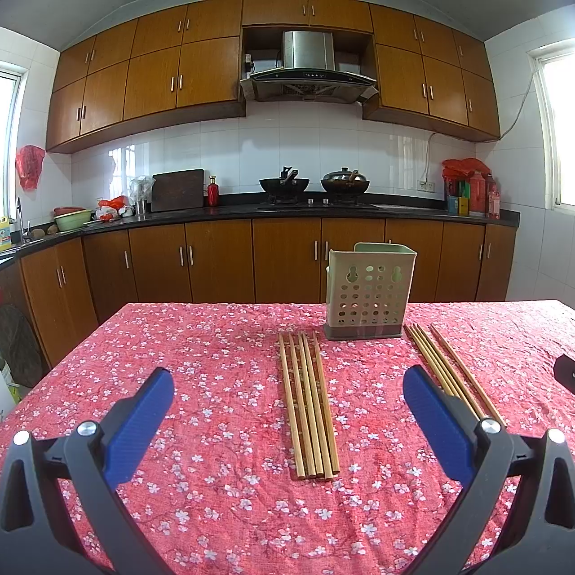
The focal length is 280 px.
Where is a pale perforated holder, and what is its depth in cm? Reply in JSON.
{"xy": [369, 278], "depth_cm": 39.2}
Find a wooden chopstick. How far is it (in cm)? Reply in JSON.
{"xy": [282, 349], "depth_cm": 39.4}
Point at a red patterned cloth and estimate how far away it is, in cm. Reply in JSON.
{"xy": [214, 493], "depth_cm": 17.9}
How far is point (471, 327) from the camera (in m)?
0.450
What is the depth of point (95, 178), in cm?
177.6
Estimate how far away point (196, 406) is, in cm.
28.2
